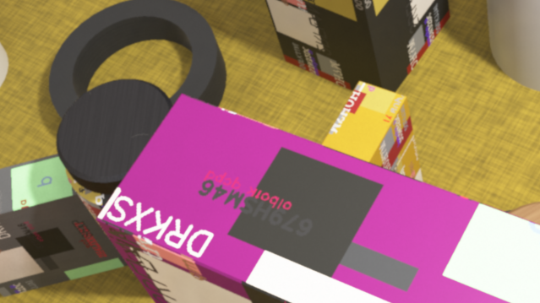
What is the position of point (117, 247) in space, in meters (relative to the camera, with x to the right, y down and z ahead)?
(-0.056, 0.035, 0.407)

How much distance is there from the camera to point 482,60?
0.649 m

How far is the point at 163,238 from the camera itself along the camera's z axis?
0.379 metres

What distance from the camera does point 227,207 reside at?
380 mm

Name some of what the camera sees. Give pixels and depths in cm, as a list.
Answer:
- box (24,227): 57.6 cm

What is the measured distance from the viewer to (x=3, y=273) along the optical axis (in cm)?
60.9

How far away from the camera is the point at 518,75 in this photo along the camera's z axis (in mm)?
629

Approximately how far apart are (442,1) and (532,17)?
0.085 meters

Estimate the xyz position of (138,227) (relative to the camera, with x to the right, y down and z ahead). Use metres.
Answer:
(-0.046, 0.026, 0.384)

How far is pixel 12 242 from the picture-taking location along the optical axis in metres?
0.586

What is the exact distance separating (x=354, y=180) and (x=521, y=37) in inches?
10.08

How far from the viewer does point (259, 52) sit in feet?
2.258

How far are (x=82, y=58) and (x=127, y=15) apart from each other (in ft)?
0.128

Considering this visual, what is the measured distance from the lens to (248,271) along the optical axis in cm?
36.5
